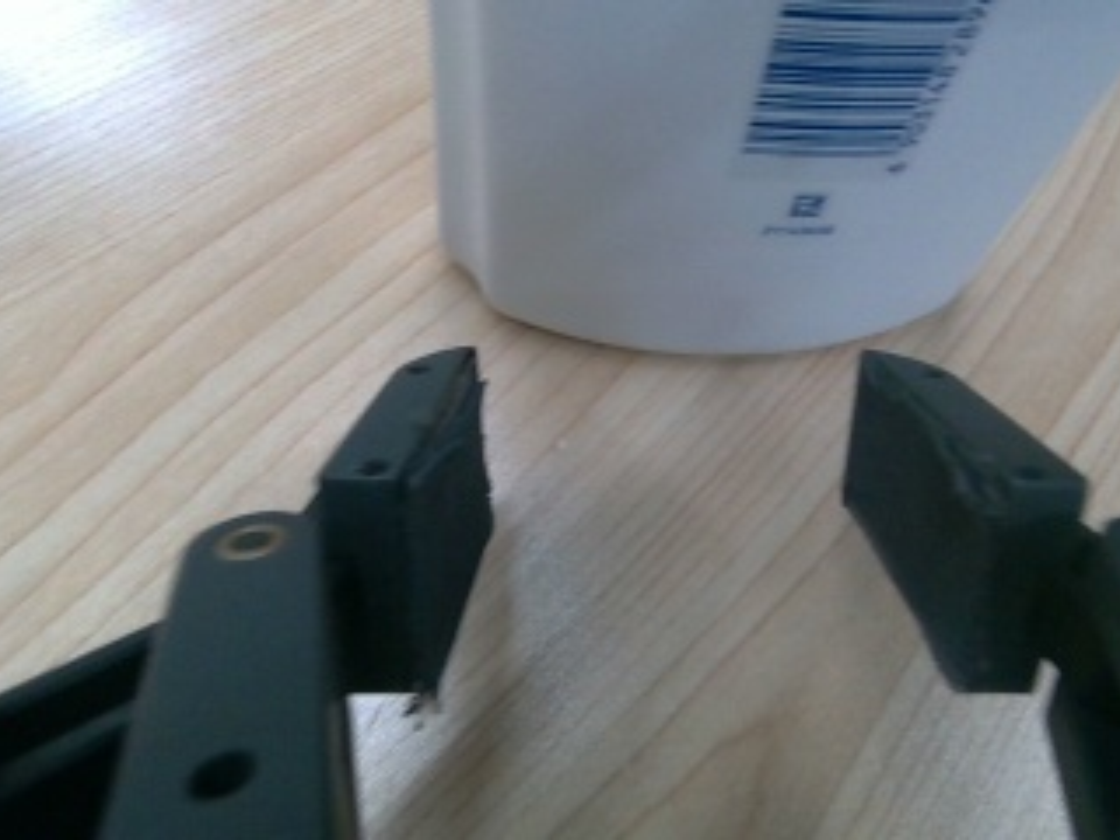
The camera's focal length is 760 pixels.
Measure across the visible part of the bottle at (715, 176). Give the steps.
Real size ≈ 9.2 cm
Opposite edges: (439, 176), (1037, 176)
Apparent size = 1037 - 439 = 598 px
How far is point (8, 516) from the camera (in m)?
0.117
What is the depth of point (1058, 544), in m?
0.074
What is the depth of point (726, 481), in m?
0.131
